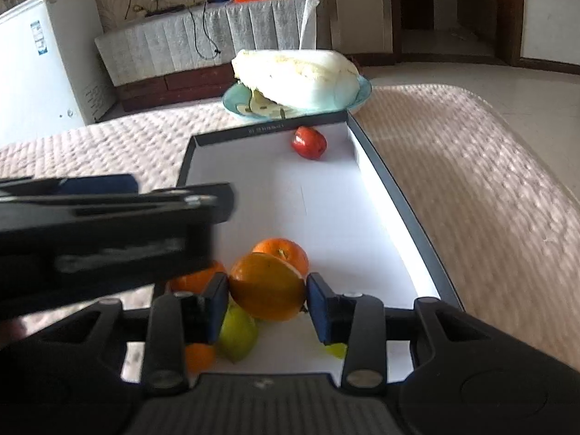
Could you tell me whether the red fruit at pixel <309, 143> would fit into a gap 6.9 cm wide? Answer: yes
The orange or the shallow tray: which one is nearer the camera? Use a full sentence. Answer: For the orange versus the shallow tray, closer to the camera is the orange.
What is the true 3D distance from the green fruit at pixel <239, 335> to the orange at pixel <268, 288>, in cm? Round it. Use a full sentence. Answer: A string stretched from the green fruit at pixel <239, 335> to the orange would measure 7 cm.
